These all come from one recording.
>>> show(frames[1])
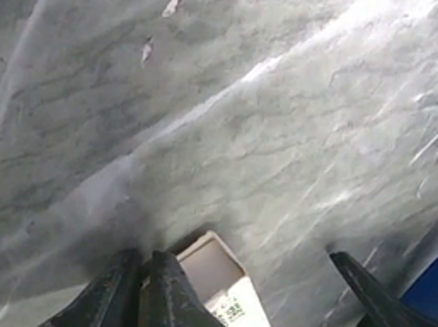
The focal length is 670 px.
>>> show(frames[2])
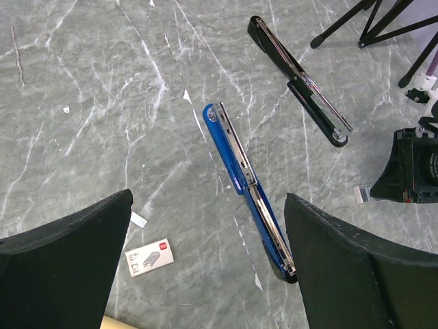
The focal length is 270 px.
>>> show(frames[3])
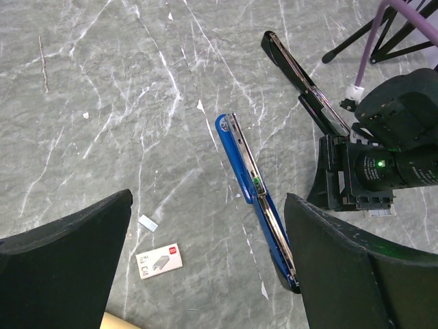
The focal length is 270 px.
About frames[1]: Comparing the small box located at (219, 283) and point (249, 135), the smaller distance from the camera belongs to point (249, 135).
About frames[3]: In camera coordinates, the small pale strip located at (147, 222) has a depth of 0.367 metres.
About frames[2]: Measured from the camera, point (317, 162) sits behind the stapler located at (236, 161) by 0.067 metres.
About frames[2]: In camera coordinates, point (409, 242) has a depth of 0.458 metres.
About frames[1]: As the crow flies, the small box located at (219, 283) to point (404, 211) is 0.078 metres.
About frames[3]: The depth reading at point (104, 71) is 0.429 metres.
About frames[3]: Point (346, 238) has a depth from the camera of 0.085 metres.
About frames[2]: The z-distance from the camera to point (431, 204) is 0.496 metres.
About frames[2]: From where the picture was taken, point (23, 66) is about 0.382 metres away.
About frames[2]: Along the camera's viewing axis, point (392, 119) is 0.541 metres out.
